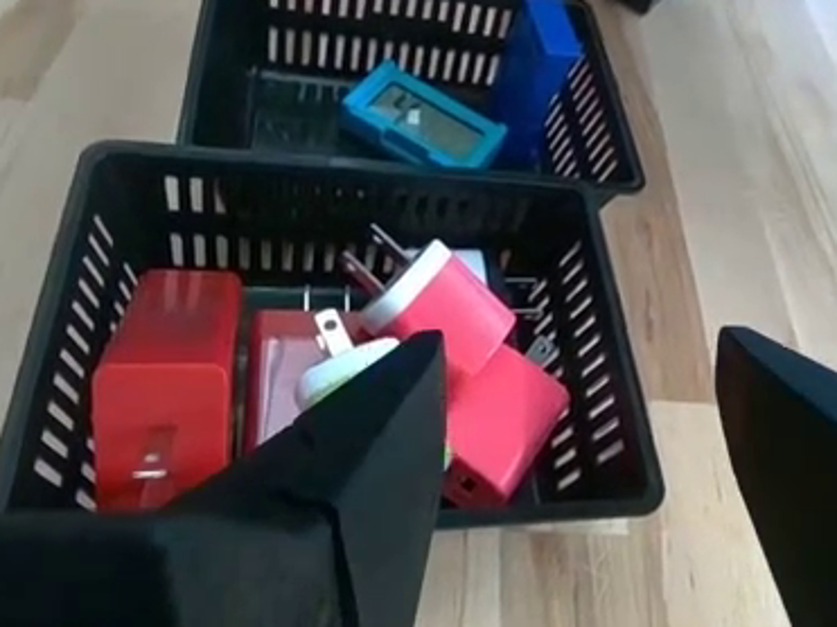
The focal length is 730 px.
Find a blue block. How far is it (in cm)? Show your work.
Location: (540, 57)
Endpoints: (498, 157), (562, 2)
Apparent span = sqrt((562 - 498)^2 + (157 - 2)^2) = 168 px
Physical span ≈ 6.8 cm
Depth = focal length * physical span / apparent span = 730 * 6.8 / 168 = 29.5 cm
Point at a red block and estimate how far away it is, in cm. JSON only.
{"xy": [168, 361], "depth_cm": 16.2}
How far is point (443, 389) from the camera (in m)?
0.095
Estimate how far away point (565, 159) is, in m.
0.301
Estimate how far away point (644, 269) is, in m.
0.305
